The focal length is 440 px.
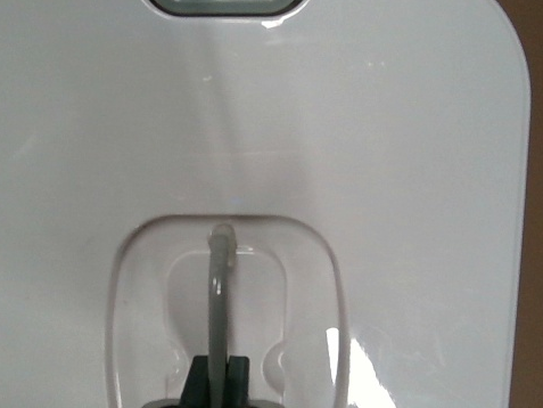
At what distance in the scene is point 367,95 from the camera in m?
0.218

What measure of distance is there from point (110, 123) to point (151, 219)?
0.167 feet

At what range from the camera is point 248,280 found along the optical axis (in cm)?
22.2

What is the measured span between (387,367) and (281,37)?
0.562ft

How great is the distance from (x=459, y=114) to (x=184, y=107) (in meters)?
0.131

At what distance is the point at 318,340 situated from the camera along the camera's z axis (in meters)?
0.224

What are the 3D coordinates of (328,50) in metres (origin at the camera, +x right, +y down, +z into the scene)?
(0.027, -0.073, 0.216)

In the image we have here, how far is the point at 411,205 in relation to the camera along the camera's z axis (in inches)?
8.67

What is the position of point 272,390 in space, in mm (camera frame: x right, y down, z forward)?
(0, 96, 221)

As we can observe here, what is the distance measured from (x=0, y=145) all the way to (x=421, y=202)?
0.684 ft

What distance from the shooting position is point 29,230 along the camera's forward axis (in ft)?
0.706

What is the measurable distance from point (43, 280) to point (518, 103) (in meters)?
0.247

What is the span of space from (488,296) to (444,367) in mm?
42

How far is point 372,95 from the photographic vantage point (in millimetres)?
218

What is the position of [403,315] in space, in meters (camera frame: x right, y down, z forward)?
(0.066, 0.056, 0.222)

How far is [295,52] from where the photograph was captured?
21.5 cm

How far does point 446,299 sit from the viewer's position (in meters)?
0.220

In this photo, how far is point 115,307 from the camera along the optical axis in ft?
0.740
